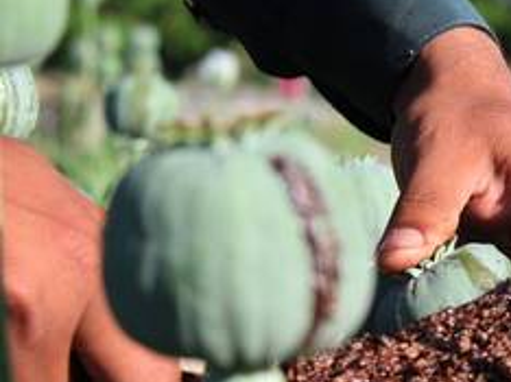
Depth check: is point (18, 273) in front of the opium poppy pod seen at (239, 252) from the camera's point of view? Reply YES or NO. NO.
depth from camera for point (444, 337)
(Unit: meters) 0.998
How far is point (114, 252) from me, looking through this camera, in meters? 0.704
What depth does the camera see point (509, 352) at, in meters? 0.956
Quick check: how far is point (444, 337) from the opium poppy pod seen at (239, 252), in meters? 0.306
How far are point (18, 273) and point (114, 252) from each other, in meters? 0.153
